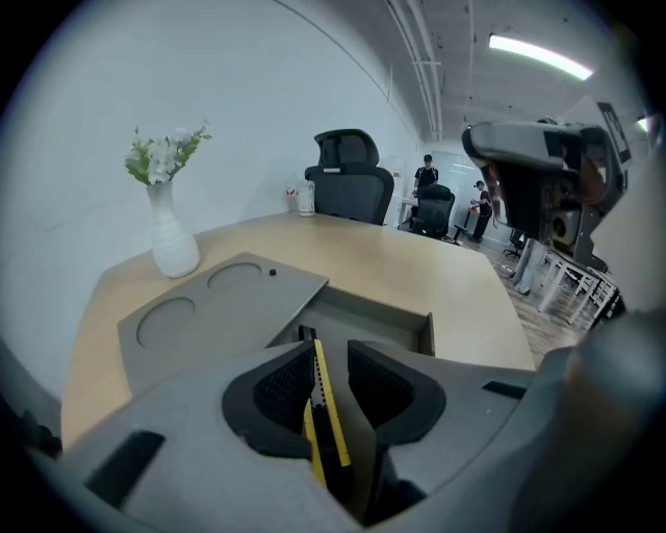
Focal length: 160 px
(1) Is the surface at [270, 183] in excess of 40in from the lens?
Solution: No
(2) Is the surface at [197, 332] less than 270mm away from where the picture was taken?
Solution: Yes
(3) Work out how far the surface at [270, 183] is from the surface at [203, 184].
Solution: Close to 33.9cm.
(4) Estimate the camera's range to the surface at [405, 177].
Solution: The camera is 283.1cm from the surface at [405, 177].
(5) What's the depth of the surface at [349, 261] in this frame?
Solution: Depth: 36.0cm.
